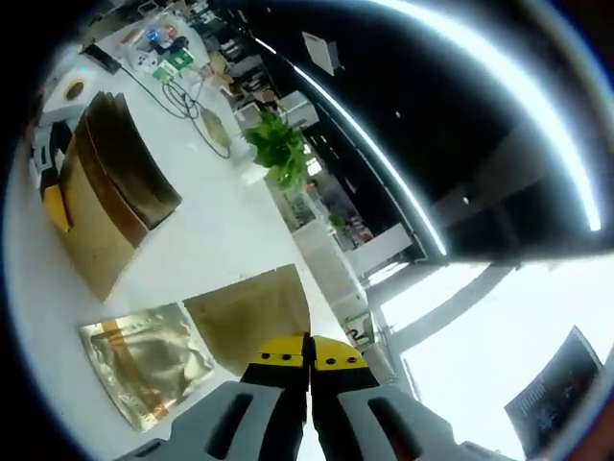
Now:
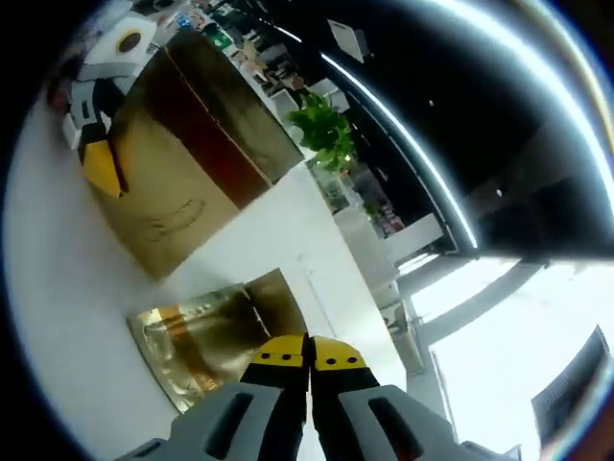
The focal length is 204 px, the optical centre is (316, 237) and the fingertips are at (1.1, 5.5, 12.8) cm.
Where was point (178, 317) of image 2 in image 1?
[117, 331]
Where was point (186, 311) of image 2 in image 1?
[123, 327]
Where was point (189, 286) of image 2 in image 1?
[127, 303]
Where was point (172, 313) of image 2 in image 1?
[112, 327]
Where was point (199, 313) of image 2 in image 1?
[134, 329]
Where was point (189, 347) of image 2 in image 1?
[126, 358]
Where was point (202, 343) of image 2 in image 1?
[138, 355]
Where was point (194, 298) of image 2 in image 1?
[131, 314]
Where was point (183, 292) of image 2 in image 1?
[122, 308]
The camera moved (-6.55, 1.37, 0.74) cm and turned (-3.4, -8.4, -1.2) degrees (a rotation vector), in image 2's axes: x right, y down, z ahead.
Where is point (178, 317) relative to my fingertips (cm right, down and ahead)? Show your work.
Match in image 1: (117, 331)
Lens distortion: too large to triangulate
Depth by eye: about 14.1 cm
Right of the camera: about -12.3 cm
Down from the camera: about 7.2 cm
From the fingertips = (right, down, depth) - fingertips = (-12.3, 7.2, 14.1) - (1.1, 5.5, 12.8) = (-13.4, 1.7, 1.3) cm
Between the fingers? no
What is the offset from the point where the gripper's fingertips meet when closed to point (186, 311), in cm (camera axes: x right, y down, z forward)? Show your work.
Match in image 1: (123, 327)
Lens distortion: too large to triangulate
Depth by eye: about 15.3 cm
Right of the camera: about -12.2 cm
Down from the camera: about 7.0 cm
From the fingertips = (right, down, depth) - fingertips = (-12.2, 7.0, 15.3) - (1.1, 5.5, 12.8) = (-13.3, 1.5, 2.5) cm
Between the fingers? no
